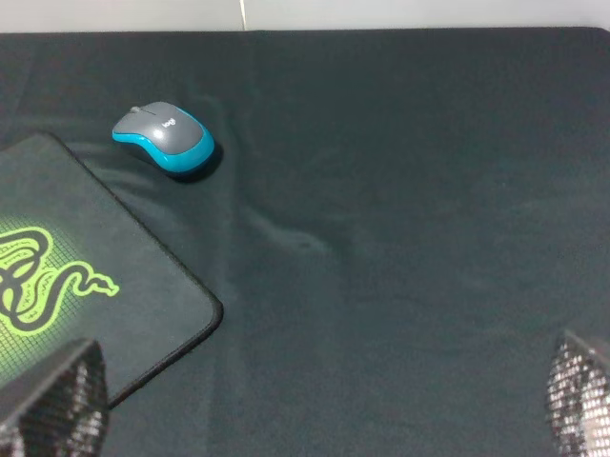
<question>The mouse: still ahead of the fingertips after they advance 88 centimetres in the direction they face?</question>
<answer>no</answer>
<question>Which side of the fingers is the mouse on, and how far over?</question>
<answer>11.5 centimetres left</answer>
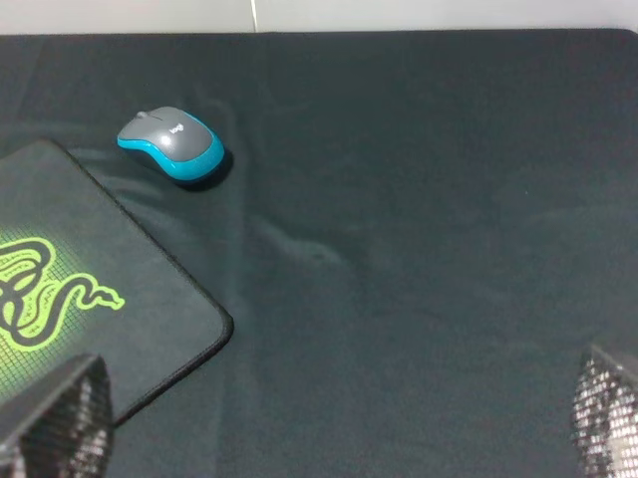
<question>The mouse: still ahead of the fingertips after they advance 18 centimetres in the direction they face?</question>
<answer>yes</answer>
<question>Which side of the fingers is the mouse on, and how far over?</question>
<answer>11.5 centimetres left</answer>
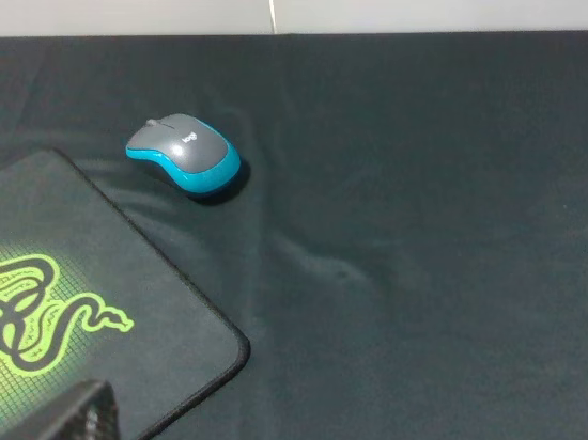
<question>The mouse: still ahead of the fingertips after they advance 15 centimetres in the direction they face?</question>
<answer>yes</answer>
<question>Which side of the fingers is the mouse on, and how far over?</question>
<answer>11.5 centimetres left</answer>
